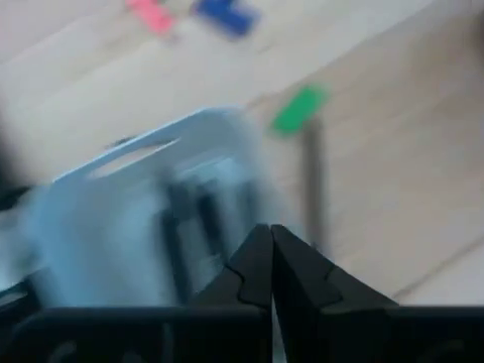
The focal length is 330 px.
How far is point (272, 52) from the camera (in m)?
0.274
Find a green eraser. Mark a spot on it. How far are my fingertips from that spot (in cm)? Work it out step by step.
Where the fingertips would meet: at (270, 241), depth: about 11.0 cm
Green eraser: at (296, 112), depth: about 26.7 cm
Forward = object depth - fingertip depth = 26.7 - 11.0 = 15.7 cm
Right of the fingertips: about 3.6 cm
Down from the fingertips: about -7.8 cm
Straight-line distance = sqrt(forward^2 + right^2 + down^2) = sqrt(15.7^2 + 3.6^2 + (-7.8)^2) = 17.9 cm
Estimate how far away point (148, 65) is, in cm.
27.0
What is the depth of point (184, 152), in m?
0.265
